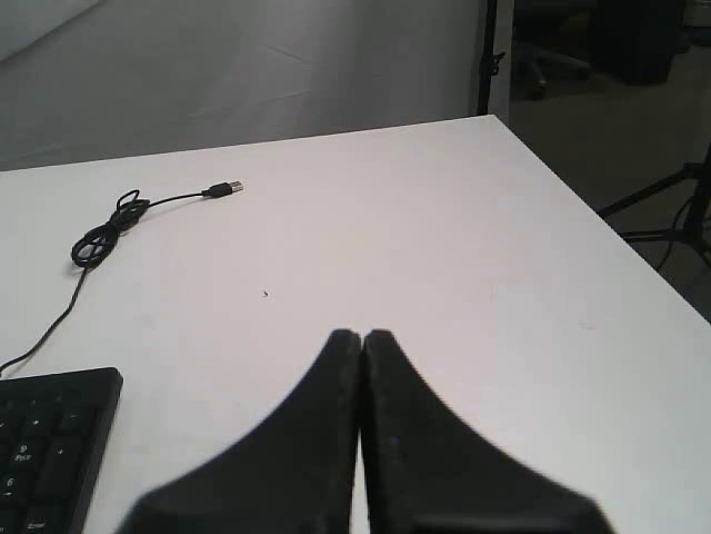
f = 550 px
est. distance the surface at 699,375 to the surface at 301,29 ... 899 millimetres
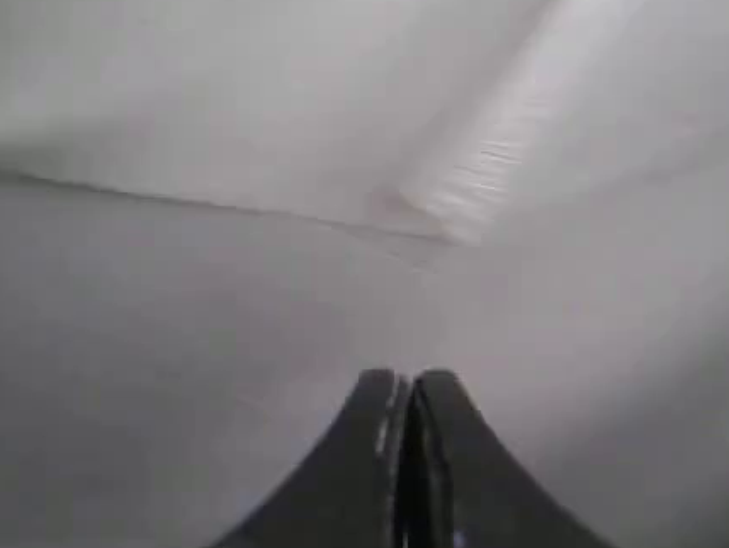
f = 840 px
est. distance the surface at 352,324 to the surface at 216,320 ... 143 millimetres
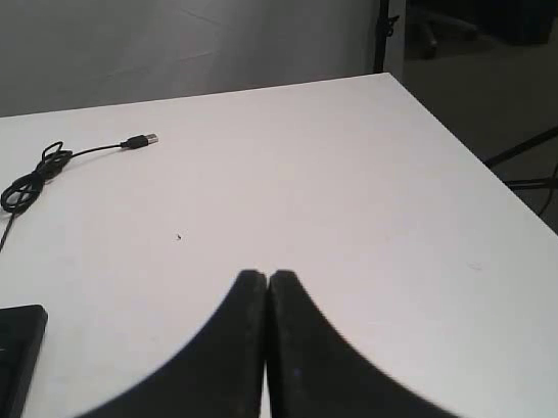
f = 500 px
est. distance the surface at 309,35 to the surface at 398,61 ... 276 millimetres
